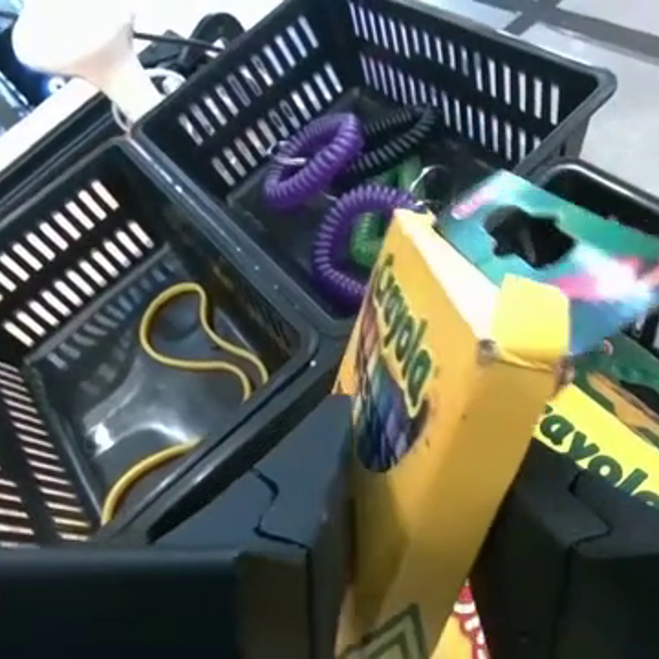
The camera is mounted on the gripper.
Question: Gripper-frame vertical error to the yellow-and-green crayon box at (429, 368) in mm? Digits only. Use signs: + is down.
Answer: -25

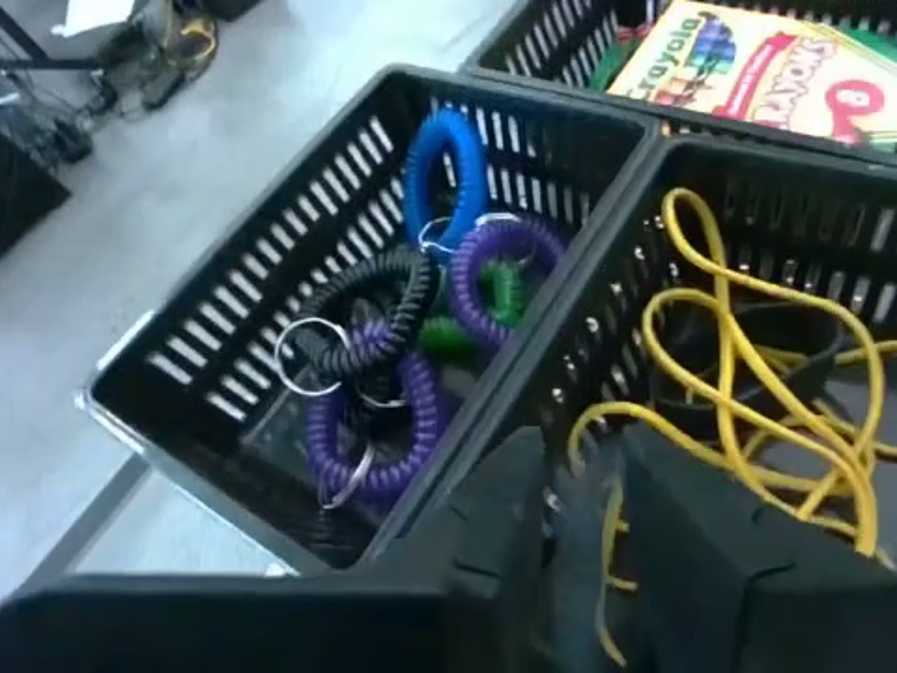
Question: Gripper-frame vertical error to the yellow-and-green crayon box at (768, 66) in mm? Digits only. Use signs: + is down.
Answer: -74

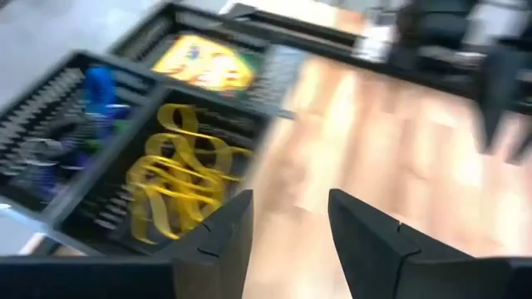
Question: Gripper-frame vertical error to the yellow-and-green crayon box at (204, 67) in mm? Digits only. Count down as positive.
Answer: -42

